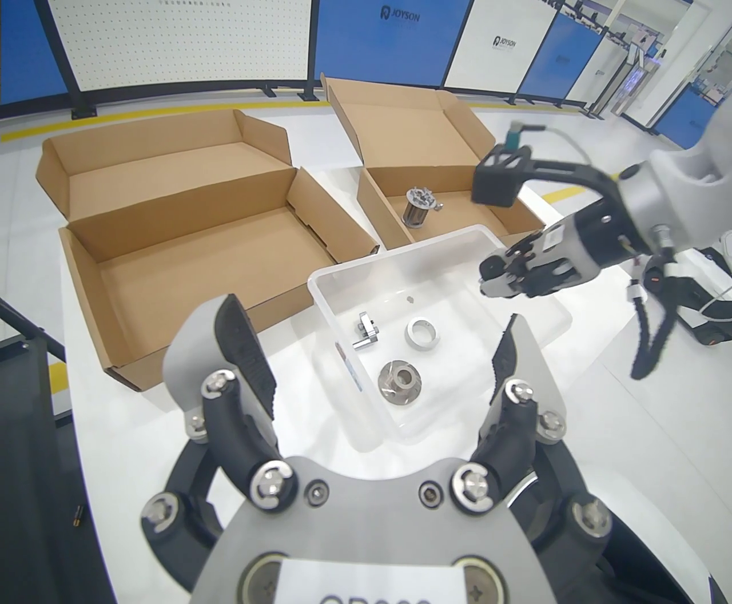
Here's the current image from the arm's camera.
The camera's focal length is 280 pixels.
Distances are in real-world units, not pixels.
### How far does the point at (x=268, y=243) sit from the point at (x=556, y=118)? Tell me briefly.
473.1 cm

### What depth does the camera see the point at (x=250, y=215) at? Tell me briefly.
The point at (x=250, y=215) sits about 46.8 cm away.

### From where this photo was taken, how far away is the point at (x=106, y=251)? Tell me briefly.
Approximately 35.6 cm.

